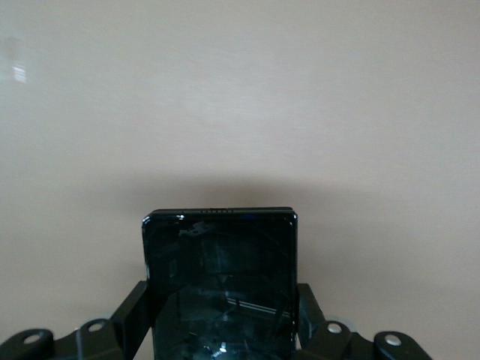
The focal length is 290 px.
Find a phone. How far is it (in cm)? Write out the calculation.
Location: (220, 264)
Endpoints: (148, 284), (295, 282)
Size in pixels = √((295 − 148)² + (284 − 282)²) = 147 px
Actual size ≈ 6.9 cm
Depth = focal length × actual size ÷ size in pixels = 290 × 6.9 ÷ 147 = 13.6 cm
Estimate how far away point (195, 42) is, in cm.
20.1
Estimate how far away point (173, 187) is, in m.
0.214
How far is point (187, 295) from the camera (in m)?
0.134
